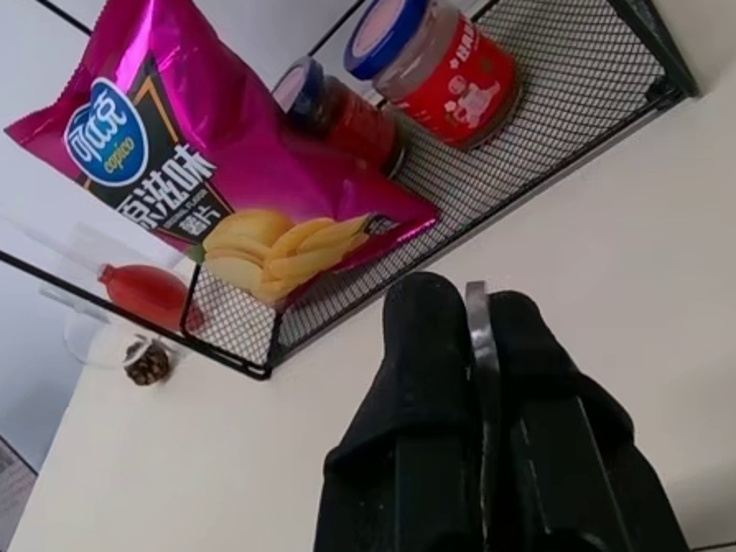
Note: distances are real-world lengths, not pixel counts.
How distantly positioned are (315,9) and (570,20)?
211 millimetres

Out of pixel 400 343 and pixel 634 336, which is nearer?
pixel 400 343

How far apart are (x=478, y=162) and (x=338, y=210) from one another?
84 mm

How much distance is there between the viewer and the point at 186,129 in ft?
1.004

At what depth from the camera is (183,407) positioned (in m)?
0.519

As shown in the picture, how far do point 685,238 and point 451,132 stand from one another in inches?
6.05

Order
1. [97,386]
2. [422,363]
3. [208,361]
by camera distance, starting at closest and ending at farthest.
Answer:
1. [422,363]
2. [208,361]
3. [97,386]

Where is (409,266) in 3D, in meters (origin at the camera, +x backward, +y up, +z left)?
(-0.350, 0.005, -0.022)

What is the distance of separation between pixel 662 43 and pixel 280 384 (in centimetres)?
28.3

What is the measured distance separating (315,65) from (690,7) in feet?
0.682

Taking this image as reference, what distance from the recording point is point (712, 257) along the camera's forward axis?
8.47 inches

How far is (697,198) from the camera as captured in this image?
0.232m

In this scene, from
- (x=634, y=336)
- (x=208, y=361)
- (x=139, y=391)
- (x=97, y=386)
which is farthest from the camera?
(x=97, y=386)

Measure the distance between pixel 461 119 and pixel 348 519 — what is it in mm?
303

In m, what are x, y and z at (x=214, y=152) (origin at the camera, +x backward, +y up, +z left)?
(-0.311, 0.058, 0.072)

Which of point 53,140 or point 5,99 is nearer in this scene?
point 53,140

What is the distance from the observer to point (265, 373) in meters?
0.422

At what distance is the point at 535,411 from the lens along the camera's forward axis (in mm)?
68

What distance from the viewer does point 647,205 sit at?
0.249 metres

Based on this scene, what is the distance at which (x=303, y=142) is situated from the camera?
0.335m

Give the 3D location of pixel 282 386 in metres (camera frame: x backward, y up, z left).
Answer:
(-0.409, -0.069, 0.053)

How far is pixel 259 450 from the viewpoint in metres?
0.391
